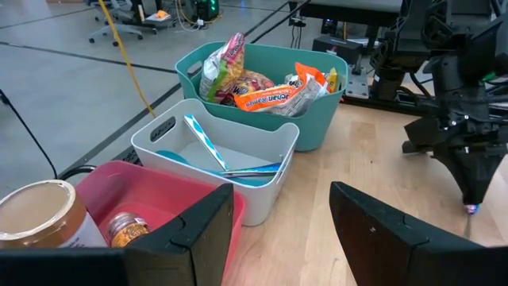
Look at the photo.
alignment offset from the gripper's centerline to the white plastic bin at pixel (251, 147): Left 0.019m; down 0.087m
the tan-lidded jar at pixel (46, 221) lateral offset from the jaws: Left 0.168m
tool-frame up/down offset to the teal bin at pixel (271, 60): Up 0.039m
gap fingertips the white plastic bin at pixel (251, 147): 0.301m
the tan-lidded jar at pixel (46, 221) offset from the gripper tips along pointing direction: 0.063m
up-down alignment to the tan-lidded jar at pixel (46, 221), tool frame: Down 0.063m
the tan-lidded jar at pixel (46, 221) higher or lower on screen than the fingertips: Lower
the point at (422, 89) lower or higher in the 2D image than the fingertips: Higher
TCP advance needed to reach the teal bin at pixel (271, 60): 0.440m
